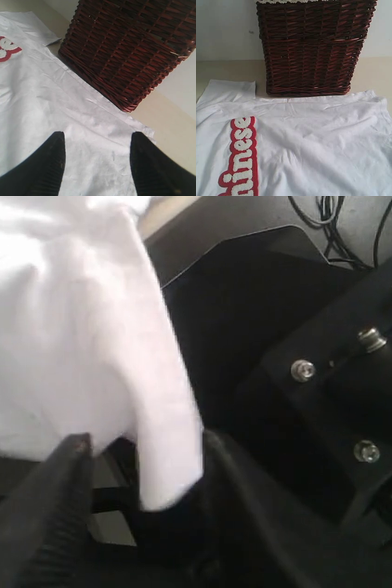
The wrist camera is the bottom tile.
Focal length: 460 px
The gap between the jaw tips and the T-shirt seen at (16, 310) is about 10.9 cm.
